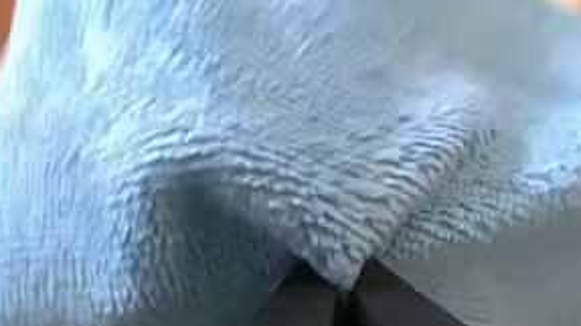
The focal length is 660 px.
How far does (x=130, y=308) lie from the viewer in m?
0.106

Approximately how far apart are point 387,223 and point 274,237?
1.7 centimetres

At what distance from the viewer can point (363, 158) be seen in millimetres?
104

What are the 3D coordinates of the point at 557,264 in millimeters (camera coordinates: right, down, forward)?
(49, 19, 122)

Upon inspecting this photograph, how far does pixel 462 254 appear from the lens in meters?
0.111

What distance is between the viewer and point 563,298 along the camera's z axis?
0.417 feet

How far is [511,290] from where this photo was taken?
4.72 inches

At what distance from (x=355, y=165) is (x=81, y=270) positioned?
0.162 ft

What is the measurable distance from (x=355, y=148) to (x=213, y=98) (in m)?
0.025

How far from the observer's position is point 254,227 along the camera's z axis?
10.2 centimetres

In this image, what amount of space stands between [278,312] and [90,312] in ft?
0.139

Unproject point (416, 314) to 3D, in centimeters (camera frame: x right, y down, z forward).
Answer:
(1.5, 1.9, 8.1)

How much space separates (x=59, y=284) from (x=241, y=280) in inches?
1.27

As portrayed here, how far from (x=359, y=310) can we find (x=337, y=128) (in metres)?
0.033

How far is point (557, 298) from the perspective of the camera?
0.126m

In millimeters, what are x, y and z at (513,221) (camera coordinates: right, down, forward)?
(38, 10, 113)

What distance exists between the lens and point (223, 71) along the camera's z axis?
0.374 ft

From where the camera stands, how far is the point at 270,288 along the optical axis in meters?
0.106
